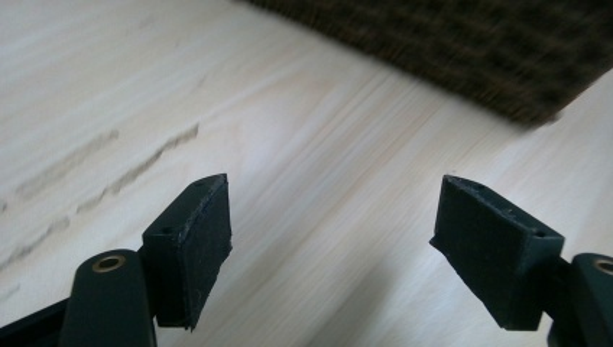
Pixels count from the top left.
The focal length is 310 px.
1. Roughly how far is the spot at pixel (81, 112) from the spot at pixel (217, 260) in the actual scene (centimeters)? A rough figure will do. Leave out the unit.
12
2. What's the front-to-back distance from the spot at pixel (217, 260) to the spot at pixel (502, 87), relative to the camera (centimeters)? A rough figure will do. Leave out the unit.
7
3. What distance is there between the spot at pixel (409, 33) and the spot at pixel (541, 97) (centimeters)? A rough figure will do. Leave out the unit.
7
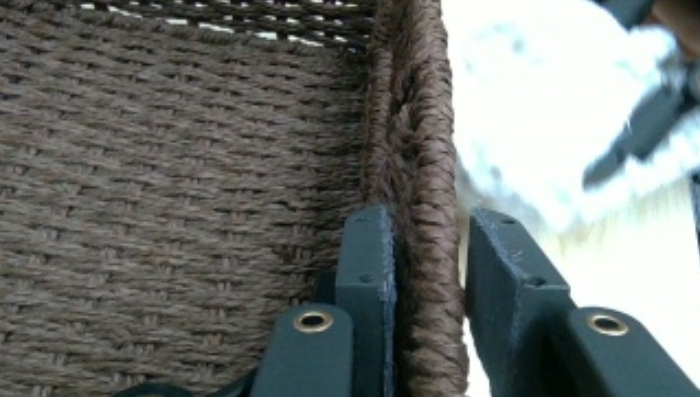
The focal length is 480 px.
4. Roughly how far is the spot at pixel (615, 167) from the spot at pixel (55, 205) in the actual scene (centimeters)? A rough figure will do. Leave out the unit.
24
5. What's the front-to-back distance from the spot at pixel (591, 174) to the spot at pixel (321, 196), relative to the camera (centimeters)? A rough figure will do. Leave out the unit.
7
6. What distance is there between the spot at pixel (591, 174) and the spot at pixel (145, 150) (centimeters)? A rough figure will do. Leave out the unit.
21
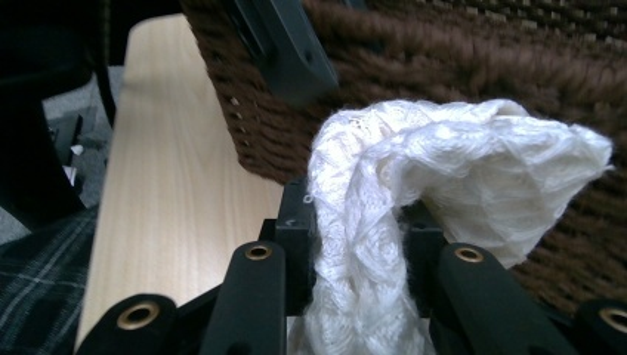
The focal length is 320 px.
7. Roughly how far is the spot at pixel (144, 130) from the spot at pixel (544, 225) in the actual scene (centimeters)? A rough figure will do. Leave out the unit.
25
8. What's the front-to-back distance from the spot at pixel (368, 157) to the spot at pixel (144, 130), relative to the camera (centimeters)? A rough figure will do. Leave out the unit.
17
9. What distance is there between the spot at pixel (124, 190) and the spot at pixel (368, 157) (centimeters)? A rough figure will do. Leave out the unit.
19
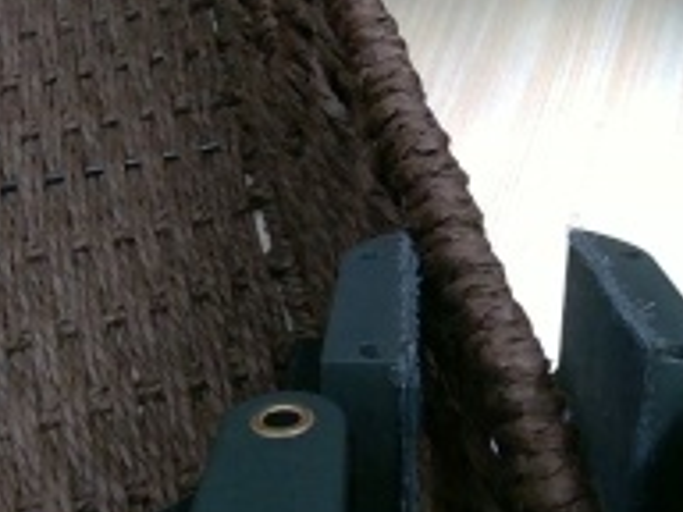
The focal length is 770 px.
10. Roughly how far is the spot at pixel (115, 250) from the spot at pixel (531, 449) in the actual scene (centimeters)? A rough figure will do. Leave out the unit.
16
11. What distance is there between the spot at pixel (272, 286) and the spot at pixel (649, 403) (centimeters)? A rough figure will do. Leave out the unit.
15
